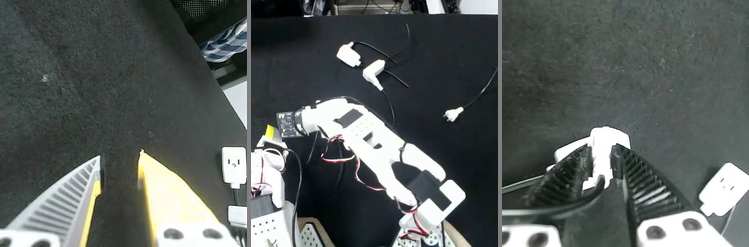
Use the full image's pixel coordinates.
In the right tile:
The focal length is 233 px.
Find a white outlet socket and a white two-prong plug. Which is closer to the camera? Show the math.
White outlet socket: pixel (725, 188), depth ≈ 23.4 cm
White two-prong plug: pixel (607, 137), depth ≈ 13.6 cm
Comparison: 13.6 < 23.4
Closer: white two-prong plug
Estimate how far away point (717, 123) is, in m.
0.245
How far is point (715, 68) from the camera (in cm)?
23.1
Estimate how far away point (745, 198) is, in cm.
29.6
